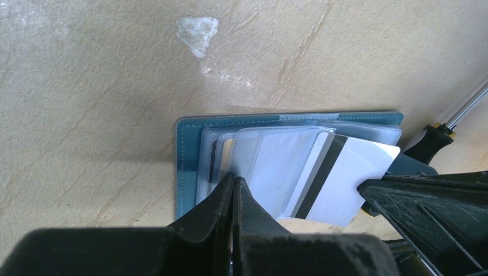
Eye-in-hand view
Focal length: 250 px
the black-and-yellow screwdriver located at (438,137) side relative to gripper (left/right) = right
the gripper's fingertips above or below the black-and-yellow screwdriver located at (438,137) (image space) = below
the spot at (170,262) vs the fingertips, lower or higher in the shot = lower
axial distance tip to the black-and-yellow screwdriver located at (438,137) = 2.2 inches
